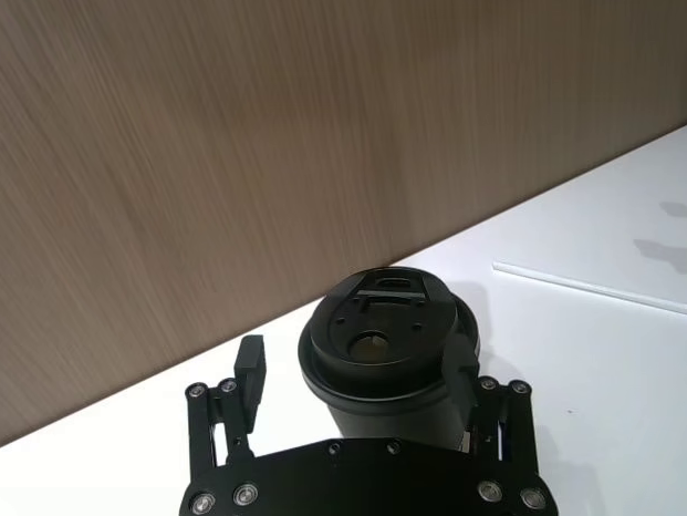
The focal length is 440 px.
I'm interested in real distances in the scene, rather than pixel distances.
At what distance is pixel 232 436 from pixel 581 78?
52.5cm

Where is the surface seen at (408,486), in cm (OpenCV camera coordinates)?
(1.5, 5.4, 10.1)

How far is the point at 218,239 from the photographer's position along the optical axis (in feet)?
1.186

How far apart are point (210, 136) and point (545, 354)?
291 mm

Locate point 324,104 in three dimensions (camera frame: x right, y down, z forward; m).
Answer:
(-0.016, -0.127, 0.360)

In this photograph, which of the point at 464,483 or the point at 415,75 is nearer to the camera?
the point at 464,483

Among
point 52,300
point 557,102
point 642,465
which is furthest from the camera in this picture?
point 557,102

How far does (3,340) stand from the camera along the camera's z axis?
1.032 ft

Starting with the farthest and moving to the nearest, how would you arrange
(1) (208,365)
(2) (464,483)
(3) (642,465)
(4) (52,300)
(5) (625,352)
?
(1) (208,365) > (4) (52,300) > (5) (625,352) > (3) (642,465) > (2) (464,483)

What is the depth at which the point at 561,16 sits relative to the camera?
437 millimetres

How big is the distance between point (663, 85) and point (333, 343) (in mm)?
603

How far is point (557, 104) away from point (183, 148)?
40.0 cm

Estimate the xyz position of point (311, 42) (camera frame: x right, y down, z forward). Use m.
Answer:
(-0.025, -0.167, 0.336)

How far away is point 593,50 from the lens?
475 mm

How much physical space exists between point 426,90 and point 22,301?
1.218ft

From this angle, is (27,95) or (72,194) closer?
(27,95)

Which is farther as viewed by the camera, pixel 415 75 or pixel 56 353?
pixel 415 75

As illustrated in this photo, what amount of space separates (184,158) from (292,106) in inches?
3.72

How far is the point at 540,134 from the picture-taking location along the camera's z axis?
48.7 cm

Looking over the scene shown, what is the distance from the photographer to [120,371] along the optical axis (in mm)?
364

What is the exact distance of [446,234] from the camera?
1.570ft

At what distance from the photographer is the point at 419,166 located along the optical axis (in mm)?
428

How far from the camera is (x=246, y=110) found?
0.333 m
